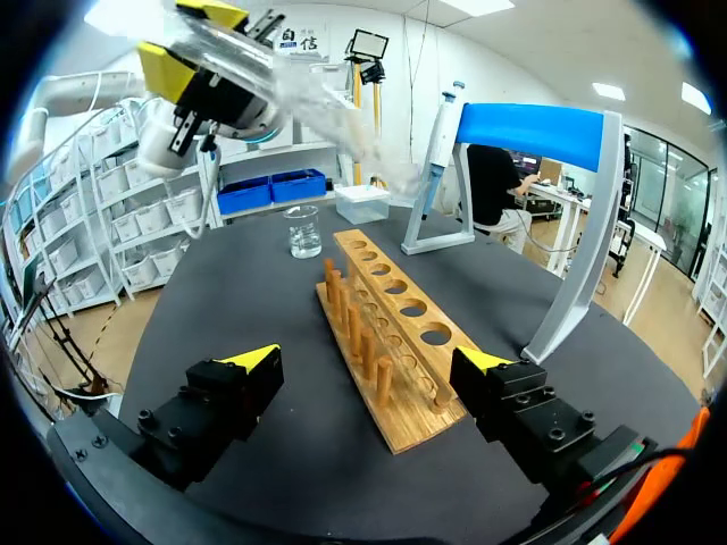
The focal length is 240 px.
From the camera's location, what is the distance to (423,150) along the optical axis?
2.523 m

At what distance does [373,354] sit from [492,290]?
0.771 ft

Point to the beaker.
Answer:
[301, 231]

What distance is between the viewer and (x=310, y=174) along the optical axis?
1.996m

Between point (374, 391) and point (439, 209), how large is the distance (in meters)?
2.920

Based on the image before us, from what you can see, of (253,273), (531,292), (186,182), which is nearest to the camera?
(531,292)

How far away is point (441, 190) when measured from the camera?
9.027 feet

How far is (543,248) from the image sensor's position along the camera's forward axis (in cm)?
212.0

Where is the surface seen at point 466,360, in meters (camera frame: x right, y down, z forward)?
(0.042, 0.040, 0.090)

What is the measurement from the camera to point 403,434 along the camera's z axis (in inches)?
5.83

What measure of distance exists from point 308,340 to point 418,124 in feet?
9.073

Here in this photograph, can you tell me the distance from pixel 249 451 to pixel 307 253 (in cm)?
33.9

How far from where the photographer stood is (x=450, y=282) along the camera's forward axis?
34.9 cm

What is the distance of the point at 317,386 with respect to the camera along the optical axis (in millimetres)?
205

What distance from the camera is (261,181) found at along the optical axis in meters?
1.942

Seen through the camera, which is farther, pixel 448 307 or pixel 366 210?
pixel 366 210

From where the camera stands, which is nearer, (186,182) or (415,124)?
(186,182)

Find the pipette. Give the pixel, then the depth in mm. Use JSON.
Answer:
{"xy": [443, 135], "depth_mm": 296}

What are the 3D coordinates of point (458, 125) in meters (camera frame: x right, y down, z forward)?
(0.133, -0.206, 0.292)
